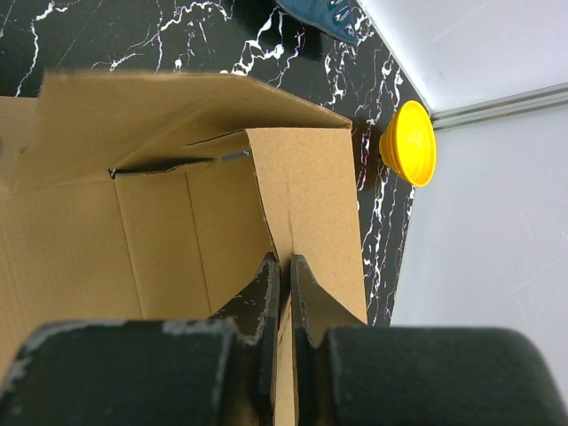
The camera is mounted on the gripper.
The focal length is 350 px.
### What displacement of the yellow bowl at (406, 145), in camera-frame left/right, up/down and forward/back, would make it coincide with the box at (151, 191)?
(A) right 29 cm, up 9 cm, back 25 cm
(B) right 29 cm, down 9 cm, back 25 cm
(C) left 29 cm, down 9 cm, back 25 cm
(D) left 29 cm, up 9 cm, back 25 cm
(C) left 29 cm, down 9 cm, back 25 cm

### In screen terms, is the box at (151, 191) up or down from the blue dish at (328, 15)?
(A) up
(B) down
(B) down

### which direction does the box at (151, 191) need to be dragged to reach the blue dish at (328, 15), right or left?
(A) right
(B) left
(A) right

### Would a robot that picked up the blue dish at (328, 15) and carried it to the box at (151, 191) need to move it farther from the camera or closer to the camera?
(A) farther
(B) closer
(B) closer

